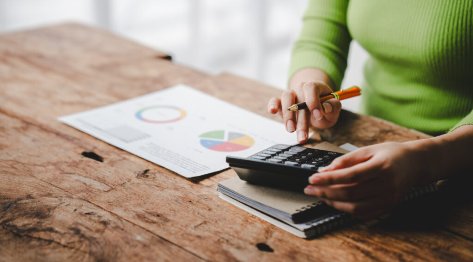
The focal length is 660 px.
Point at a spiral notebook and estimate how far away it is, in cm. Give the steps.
Position in the image: (293, 205)
Opposite edges: (221, 198), (434, 190)
Apparent size = sqrt((434 - 221)^2 + (198 - 190)^2) = 213 px
Real size: about 21.5 cm
Distance = focal length * real size / apparent size = 660 * 21.5 / 213 = 66.6 cm
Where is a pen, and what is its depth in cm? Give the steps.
Position in the image: (332, 95)
Opposite edges: (288, 109), (360, 89)
Apparent size = sqrt((360 - 288)^2 + (109 - 89)^2) = 75 px
Real size: about 9.7 cm
Distance = focal length * real size / apparent size = 660 * 9.7 / 75 = 85.4 cm
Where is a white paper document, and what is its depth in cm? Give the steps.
Position in the image: (181, 130)
Opposite edges: (58, 118), (295, 139)
Apparent size = sqrt((295 - 58)^2 + (139 - 118)^2) = 238 px
Real size: about 30.9 cm
Distance = focal length * real size / apparent size = 660 * 30.9 / 238 = 85.7 cm
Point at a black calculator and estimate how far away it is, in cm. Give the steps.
Position in the image: (281, 165)
Opposite edges: (233, 169), (342, 154)
Apparent size = sqrt((342 - 233)^2 + (169 - 154)^2) = 110 px
Real size: about 11.3 cm
Distance = focal length * real size / apparent size = 660 * 11.3 / 110 = 67.8 cm
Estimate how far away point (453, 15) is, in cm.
87.8
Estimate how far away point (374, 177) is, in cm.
64.3
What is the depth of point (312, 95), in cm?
79.9
